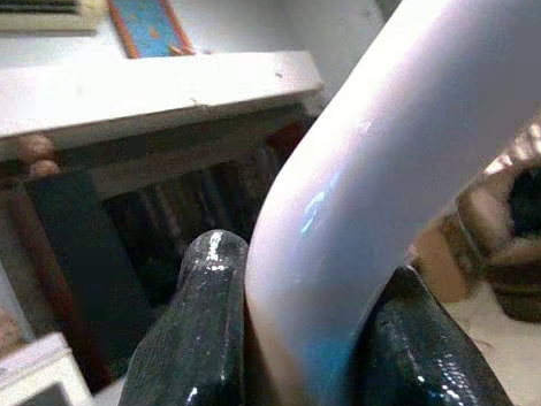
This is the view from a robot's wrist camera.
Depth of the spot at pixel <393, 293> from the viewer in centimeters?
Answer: Roughly 6.7 cm.
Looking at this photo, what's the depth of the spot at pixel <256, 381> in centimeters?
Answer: Roughly 7.0 cm.
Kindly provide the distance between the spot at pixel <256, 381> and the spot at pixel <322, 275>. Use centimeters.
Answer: Roughly 2.0 cm.
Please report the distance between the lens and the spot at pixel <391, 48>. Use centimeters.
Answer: Roughly 6.5 cm.
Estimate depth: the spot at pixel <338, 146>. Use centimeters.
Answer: Roughly 6.5 cm.
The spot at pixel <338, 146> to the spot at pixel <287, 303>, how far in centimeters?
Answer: Roughly 2.3 cm.
